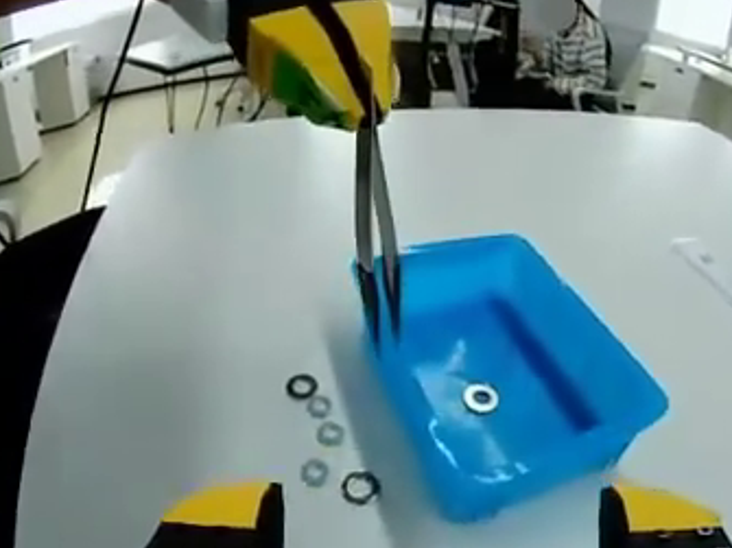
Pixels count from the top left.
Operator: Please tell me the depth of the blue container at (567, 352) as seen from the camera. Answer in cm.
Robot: 26.2 cm
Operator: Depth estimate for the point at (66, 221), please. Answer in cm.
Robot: 82.9 cm
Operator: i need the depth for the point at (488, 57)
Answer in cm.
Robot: 214.9 cm
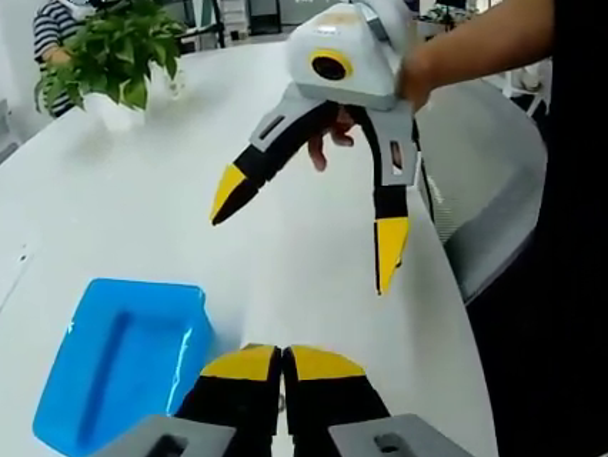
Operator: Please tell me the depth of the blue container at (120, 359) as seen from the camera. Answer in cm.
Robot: 22.5 cm
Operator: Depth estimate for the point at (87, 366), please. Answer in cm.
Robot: 20.0 cm
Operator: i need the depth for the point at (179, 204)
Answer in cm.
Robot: 39.9 cm
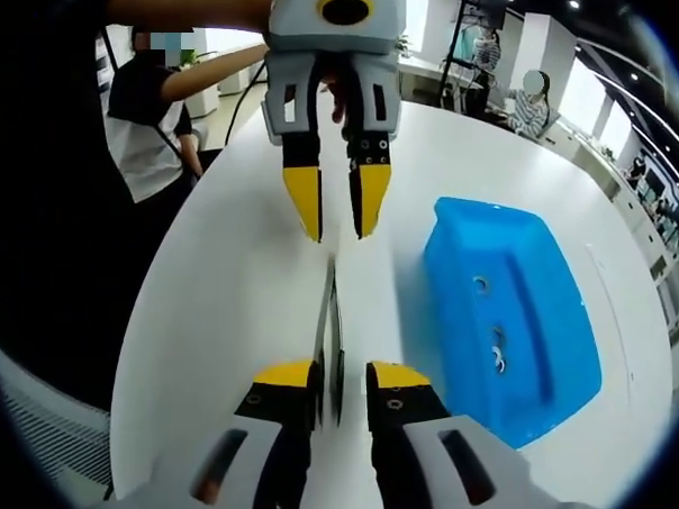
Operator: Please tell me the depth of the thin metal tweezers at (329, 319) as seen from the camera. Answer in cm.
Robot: 15.4 cm
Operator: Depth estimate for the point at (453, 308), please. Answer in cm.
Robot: 13.2 cm
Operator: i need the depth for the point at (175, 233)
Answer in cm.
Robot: 19.2 cm
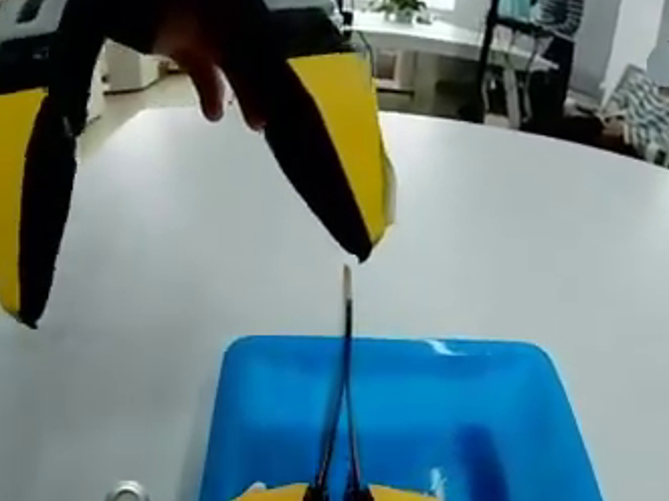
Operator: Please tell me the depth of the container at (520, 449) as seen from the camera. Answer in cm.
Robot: 14.4 cm
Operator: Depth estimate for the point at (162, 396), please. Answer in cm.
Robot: 18.2 cm
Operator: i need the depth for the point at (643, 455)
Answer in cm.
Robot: 15.9 cm
